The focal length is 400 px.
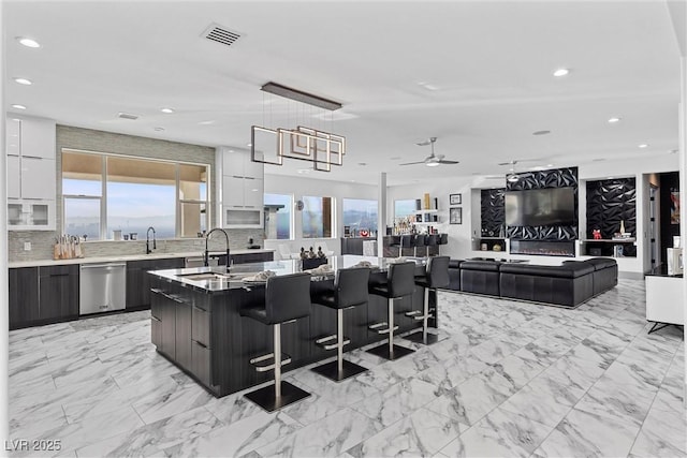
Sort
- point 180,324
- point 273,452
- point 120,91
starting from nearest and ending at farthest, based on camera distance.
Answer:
point 273,452, point 180,324, point 120,91

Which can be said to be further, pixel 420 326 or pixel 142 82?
pixel 420 326

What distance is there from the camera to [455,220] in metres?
13.8

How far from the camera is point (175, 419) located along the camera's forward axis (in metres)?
2.79

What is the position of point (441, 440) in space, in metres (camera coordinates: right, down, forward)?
(0.63, 1.35, 2.52)

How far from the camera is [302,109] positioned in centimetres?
529

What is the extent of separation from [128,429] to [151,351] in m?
1.75

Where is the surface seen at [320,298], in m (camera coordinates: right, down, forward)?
(-0.22, 0.66, 3.74)

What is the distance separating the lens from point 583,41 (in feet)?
10.7

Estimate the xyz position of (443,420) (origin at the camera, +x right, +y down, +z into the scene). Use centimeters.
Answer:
(70, 134, 276)

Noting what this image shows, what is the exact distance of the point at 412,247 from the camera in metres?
12.7

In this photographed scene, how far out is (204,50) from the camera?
3.38 metres

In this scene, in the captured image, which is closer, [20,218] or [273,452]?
[273,452]

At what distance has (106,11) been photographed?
274cm

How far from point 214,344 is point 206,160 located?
5182mm

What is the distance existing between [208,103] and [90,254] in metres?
3.38

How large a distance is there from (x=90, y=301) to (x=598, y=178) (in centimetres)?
1123

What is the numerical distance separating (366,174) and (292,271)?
25.9 feet

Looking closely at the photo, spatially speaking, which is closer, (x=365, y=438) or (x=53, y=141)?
(x=365, y=438)

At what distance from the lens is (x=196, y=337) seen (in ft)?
11.0

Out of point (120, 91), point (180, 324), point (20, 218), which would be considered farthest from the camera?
point (20, 218)

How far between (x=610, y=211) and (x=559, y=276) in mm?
5094

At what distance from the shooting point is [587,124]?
6008 millimetres
